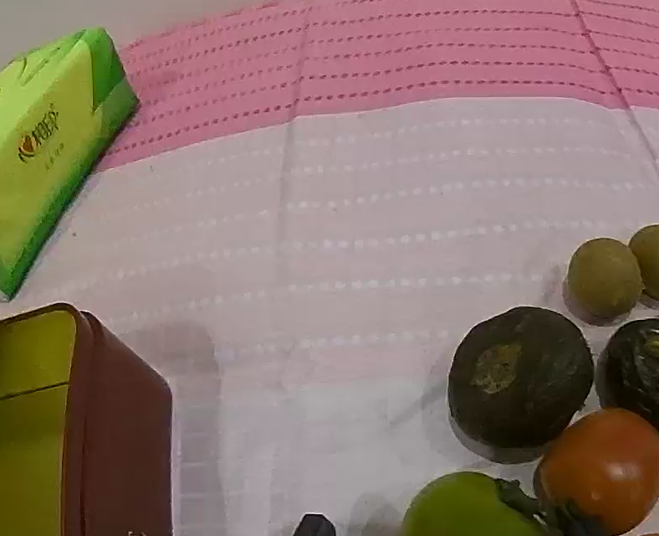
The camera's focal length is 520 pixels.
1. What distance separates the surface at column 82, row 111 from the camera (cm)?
Approximately 24.7 cm.
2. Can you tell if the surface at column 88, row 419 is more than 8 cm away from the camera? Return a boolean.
true
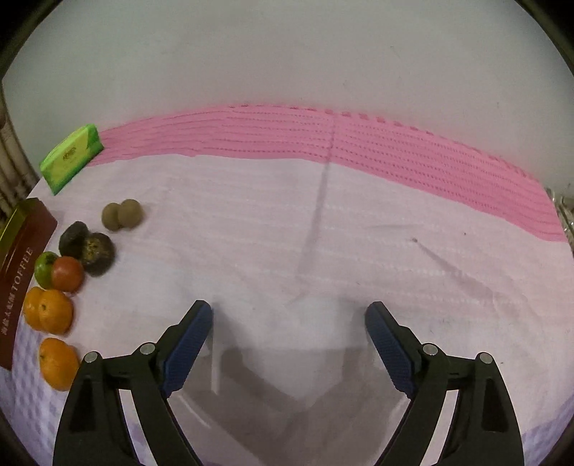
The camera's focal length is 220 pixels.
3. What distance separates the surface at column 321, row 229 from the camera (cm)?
Approximately 15.6 cm.
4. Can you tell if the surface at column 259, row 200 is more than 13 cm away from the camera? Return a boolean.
true
